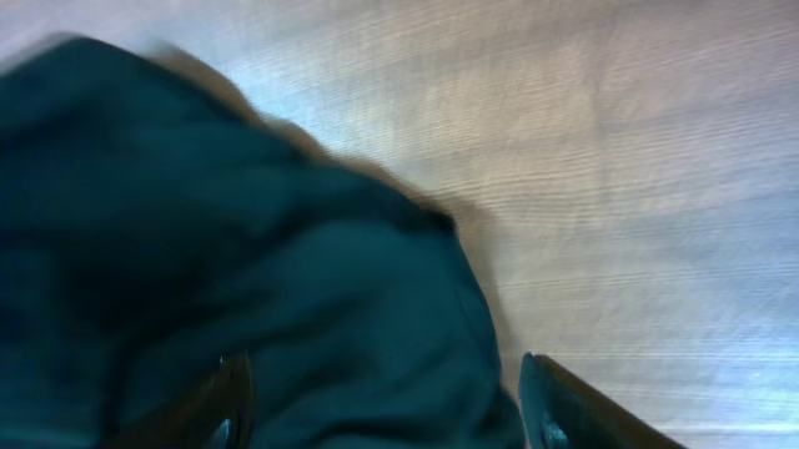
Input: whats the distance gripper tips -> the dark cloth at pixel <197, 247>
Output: 24.5 cm
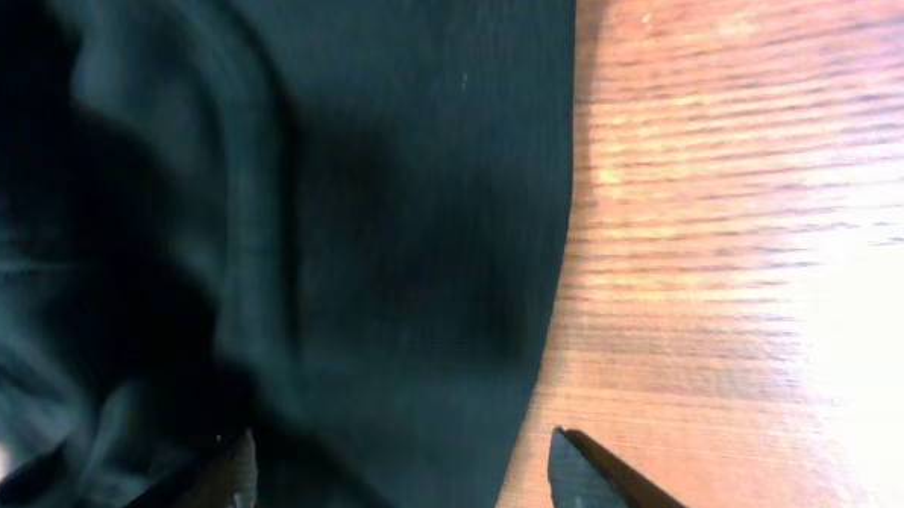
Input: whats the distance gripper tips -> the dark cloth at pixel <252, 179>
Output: 7.1 cm
